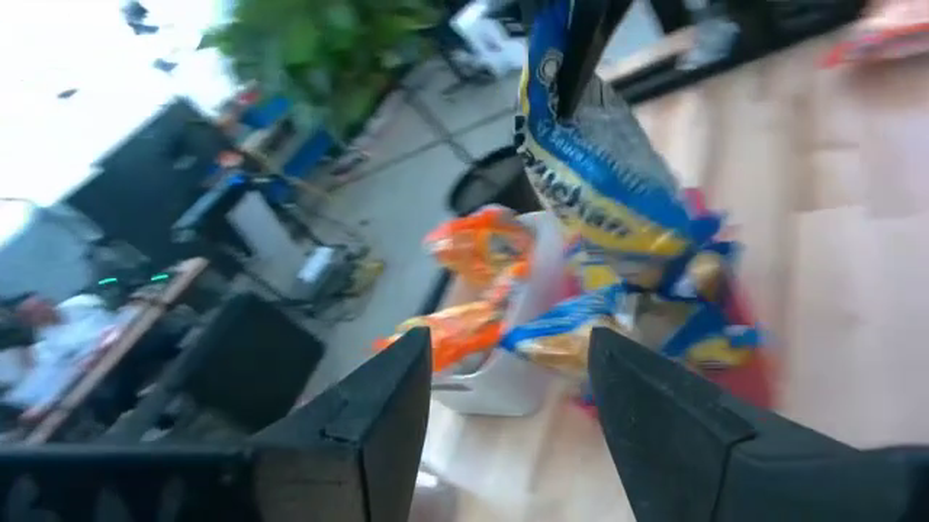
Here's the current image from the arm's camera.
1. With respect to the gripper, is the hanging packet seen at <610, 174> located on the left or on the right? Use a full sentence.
To grasp the hanging packet seen at <610, 174>, the jaws have to slide right.
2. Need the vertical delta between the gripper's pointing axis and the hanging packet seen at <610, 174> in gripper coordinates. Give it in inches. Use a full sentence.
In the wrist camera image, the vertical offset of the hanging packet seen at <610, 174> from the gripper's pointing line is 0.9 inches up.
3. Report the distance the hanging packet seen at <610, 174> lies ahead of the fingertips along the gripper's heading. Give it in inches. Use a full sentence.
The forward distance from the fingertips along the tool axis to the hanging packet seen at <610, 174> is 4.5 inches.
